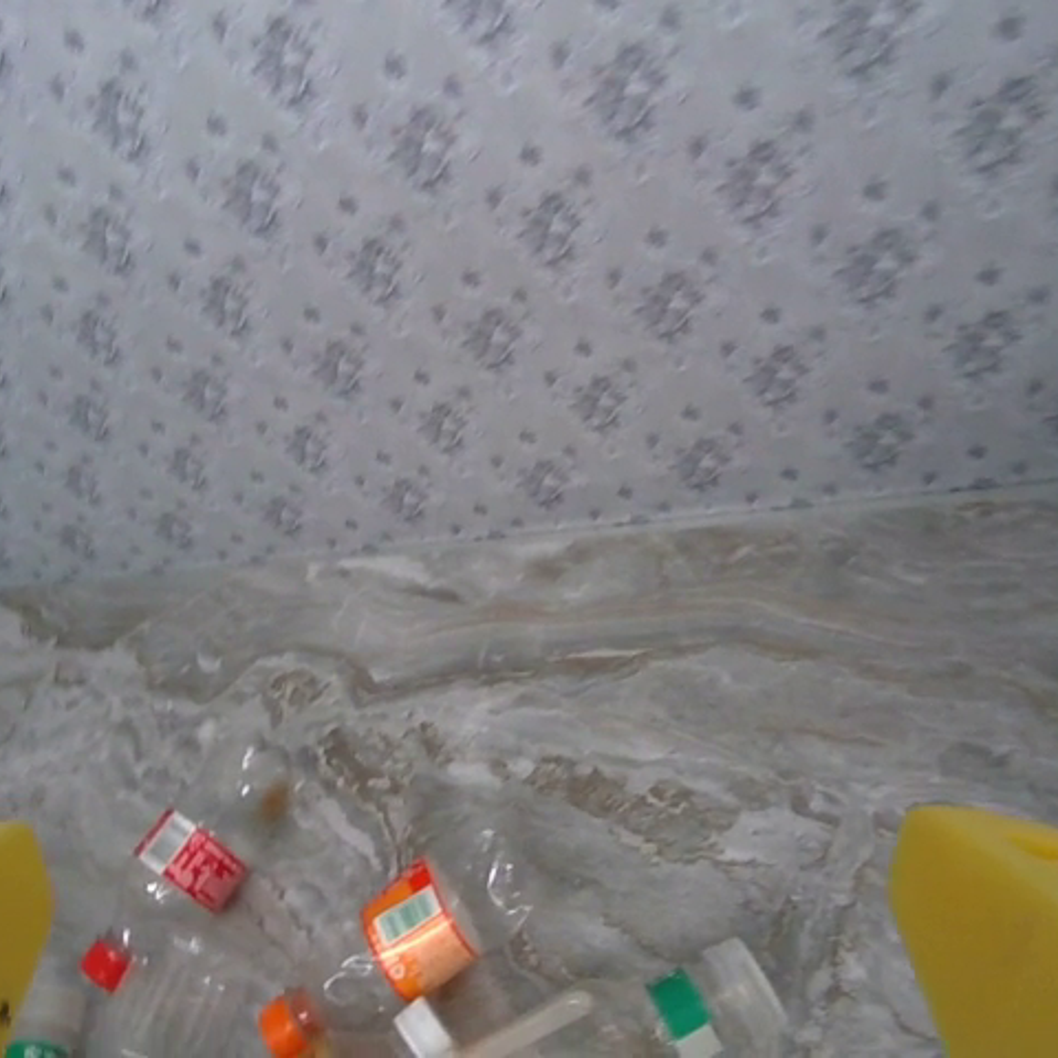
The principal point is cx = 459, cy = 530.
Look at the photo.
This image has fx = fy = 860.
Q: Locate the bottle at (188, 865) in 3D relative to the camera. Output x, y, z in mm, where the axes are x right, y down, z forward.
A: (-154, 190, 486)
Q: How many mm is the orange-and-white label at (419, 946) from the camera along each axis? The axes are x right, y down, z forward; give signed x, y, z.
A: (-19, 199, 409)
